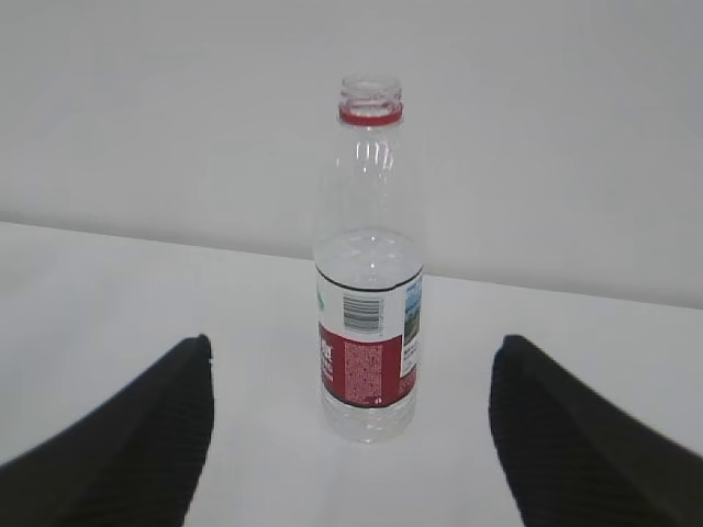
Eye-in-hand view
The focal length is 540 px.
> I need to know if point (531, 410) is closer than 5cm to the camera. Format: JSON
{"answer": false}
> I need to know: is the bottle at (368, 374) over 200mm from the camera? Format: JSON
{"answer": true}
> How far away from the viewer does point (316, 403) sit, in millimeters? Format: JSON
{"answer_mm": 382}
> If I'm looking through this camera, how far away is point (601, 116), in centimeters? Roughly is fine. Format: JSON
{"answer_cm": 42}
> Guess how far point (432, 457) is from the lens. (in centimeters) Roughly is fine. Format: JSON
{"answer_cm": 34}
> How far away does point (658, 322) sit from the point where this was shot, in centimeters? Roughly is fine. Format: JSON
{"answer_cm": 45}
